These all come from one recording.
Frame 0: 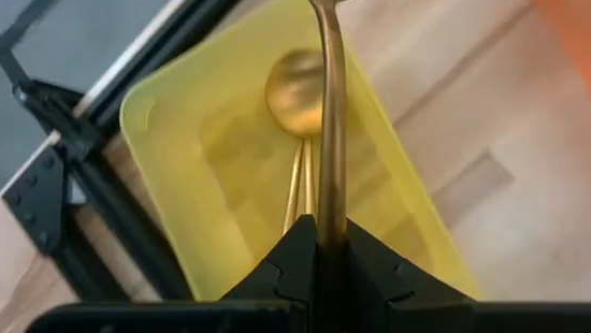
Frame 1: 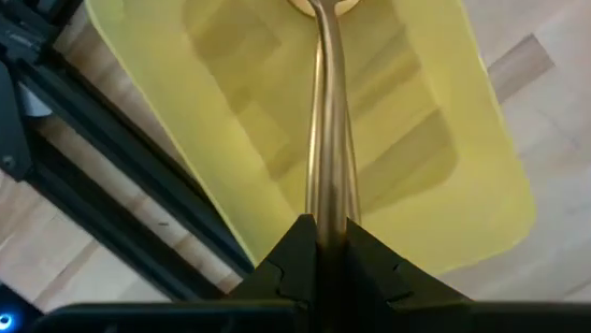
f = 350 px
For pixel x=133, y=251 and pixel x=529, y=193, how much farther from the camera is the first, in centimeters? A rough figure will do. 8 cm, approximately.
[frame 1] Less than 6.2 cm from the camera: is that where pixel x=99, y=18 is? no
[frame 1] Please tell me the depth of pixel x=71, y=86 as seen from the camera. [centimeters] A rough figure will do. The camera is 20 cm from pixel x=71, y=86.
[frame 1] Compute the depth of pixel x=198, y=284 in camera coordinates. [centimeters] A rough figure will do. It's 25 cm away.
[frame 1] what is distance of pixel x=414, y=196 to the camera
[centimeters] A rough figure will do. 22 cm or so.
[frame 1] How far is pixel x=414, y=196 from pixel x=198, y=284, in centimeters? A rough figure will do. About 16 cm, straight-line.
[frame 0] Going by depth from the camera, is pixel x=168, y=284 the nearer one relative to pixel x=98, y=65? yes
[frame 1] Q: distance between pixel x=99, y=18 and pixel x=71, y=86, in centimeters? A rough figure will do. Just about 8 cm.
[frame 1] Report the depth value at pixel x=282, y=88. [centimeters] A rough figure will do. I'd estimate 20 cm.
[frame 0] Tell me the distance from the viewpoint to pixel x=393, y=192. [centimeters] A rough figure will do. 22 cm from the camera.
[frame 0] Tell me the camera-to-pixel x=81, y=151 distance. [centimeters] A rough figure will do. I'd estimate 24 cm.
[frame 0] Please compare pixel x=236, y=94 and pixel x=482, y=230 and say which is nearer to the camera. Pixel x=482, y=230, I think.
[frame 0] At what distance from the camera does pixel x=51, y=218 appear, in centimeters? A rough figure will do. It's about 25 cm away.
